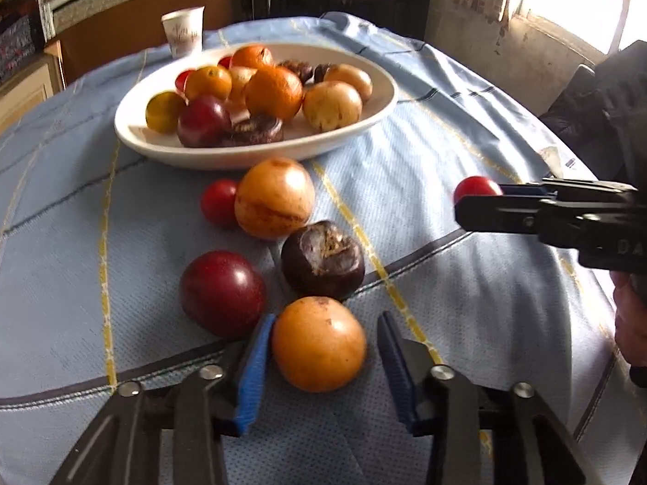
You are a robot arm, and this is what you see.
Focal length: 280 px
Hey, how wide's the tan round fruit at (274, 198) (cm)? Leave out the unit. 3.9
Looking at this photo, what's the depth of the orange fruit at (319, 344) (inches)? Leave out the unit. 3.8
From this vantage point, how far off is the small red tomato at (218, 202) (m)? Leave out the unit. 0.143
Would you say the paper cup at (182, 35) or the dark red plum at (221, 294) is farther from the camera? paper cup
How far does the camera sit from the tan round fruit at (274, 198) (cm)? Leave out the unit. 12.6
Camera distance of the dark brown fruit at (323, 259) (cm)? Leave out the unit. 12.9
